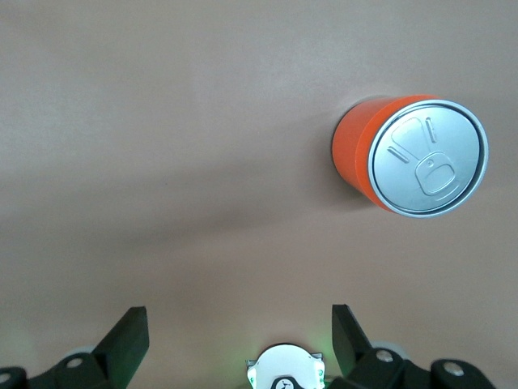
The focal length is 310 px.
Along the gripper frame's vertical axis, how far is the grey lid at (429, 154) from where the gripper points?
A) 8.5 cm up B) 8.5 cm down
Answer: A
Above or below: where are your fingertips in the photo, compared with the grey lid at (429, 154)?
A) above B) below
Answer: B
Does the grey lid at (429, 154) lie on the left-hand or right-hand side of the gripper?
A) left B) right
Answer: B
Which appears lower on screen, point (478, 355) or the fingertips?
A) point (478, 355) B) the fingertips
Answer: A
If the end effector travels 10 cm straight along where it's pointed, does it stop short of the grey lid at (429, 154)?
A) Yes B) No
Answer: A
